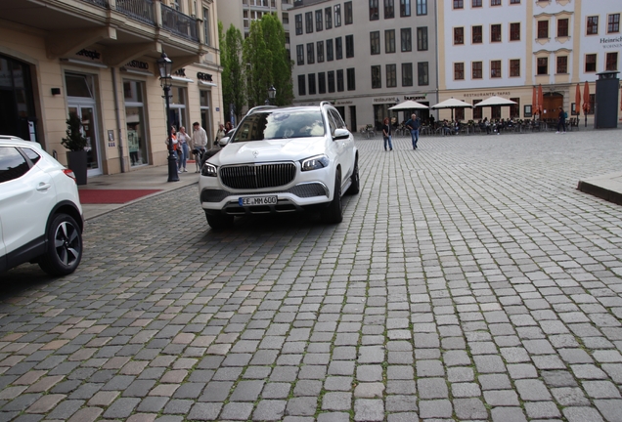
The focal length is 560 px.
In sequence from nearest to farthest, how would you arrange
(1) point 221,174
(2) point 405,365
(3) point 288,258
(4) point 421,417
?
1. (4) point 421,417
2. (2) point 405,365
3. (3) point 288,258
4. (1) point 221,174

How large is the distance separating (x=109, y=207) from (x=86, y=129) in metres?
8.62

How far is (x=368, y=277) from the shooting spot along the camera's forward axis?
18.9 ft

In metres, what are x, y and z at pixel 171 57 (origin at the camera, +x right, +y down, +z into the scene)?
(-6.22, -6.87, 25.02)

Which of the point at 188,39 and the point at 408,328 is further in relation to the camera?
the point at 188,39

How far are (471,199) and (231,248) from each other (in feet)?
16.4

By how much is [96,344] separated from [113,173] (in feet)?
56.8

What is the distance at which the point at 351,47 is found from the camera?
216ft

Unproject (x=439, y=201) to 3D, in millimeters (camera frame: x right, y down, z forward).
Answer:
(2379, -172, 10375)

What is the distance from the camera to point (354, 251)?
695 cm

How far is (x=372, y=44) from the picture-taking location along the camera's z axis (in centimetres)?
6444

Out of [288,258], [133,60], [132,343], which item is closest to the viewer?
[132,343]

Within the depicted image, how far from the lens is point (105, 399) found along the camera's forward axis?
11.3 feet

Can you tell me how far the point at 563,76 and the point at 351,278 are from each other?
5913 centimetres

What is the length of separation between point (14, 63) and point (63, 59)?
197 cm

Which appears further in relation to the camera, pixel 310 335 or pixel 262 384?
pixel 310 335

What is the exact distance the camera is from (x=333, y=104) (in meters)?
67.6

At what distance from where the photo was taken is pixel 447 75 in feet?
198

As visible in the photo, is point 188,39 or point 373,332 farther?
point 188,39

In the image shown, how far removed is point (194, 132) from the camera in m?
21.2

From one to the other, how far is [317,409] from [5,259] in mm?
3772

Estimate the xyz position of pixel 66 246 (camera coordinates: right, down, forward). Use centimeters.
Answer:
(-288, 42, 660)

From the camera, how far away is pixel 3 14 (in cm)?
1453
